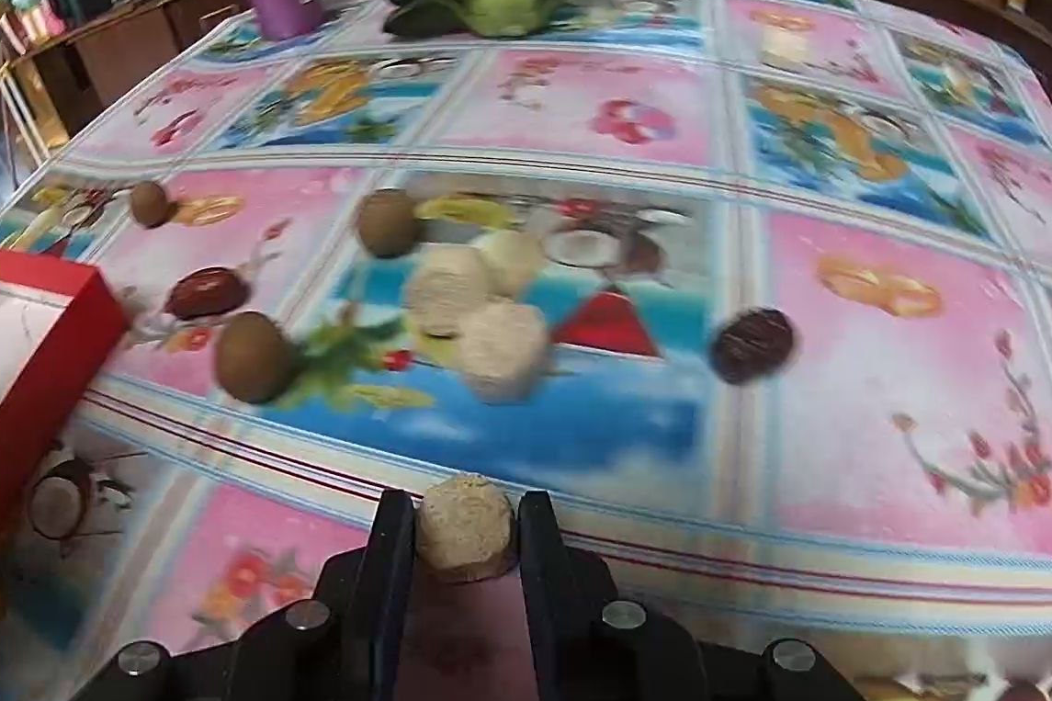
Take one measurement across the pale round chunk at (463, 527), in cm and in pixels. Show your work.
True size ~ 2.4 cm
Opposite edges: (458, 474), (469, 582)
Size in the image = sqrt((469 - 458)**2 + (582 - 474)**2) = 109 px
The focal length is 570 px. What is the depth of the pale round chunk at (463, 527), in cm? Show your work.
Depth = focal length * true size / size in the image = 570 * 2.4 / 109 = 12.6 cm
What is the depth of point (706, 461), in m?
0.132
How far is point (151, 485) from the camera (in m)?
0.148
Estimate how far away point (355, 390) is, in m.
0.162
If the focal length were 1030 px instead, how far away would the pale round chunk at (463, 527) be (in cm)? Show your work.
Depth = focal length * true size / size in the image = 1030 * 2.4 / 109 = 22.7 cm
